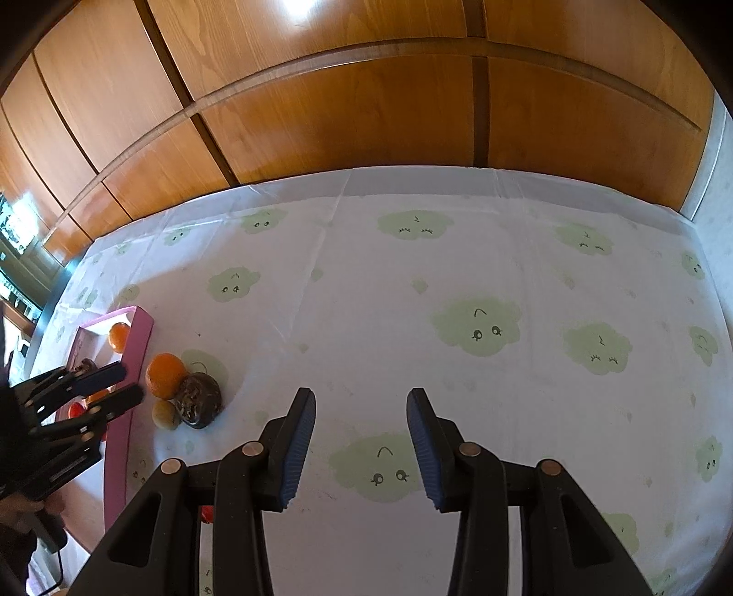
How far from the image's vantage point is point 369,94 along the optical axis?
248mm

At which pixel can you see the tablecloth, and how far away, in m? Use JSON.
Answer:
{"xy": [367, 321], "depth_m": 0.213}

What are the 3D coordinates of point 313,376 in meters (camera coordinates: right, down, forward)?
(-0.035, 0.041, 0.200)

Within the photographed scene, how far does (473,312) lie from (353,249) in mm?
121

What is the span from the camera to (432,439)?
83 millimetres

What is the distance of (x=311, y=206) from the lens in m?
0.300

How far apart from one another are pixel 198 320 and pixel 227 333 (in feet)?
0.156

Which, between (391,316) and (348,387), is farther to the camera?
(391,316)

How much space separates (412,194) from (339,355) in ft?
0.621

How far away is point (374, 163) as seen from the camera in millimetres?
334

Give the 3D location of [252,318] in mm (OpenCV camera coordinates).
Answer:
(-97, -1, 238)

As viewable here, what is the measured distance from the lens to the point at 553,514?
46 mm

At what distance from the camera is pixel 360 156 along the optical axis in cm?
32.9

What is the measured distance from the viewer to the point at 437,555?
0.395ft

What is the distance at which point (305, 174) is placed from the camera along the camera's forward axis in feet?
1.203

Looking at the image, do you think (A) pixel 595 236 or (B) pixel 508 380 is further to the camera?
(A) pixel 595 236

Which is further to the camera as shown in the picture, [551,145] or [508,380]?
[551,145]

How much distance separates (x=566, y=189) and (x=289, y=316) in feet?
1.121
